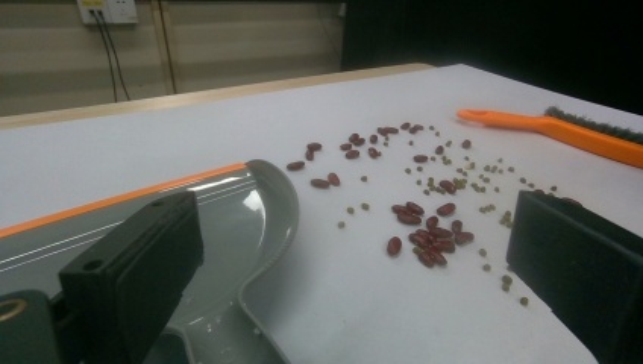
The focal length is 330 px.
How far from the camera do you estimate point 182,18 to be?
4.209ft

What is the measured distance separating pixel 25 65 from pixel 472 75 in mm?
1348

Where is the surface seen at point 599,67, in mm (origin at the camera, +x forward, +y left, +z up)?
(779, -663, 274)

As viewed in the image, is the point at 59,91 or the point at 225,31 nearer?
the point at 59,91

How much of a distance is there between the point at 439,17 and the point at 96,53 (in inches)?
49.64

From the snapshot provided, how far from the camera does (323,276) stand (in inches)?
7.75

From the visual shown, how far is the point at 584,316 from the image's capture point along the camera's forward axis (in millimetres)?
70

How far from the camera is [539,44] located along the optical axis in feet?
2.950

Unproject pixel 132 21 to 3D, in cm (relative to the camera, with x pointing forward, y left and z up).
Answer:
(117.1, 67.8, 57.5)

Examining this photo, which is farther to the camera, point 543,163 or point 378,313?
point 543,163

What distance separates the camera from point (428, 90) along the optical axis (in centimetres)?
51.4

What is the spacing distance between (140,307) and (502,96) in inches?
22.88

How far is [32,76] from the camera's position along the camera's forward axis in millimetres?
1094

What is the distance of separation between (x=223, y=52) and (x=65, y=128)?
122.6 cm

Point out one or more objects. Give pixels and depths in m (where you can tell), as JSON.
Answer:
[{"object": "wall socket", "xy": [106, 8]}, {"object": "pan", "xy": [228, 220], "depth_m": 0.227}]

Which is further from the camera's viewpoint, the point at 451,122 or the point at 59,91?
the point at 59,91

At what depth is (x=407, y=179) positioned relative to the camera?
294mm

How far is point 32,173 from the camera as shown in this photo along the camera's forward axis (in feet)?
0.851
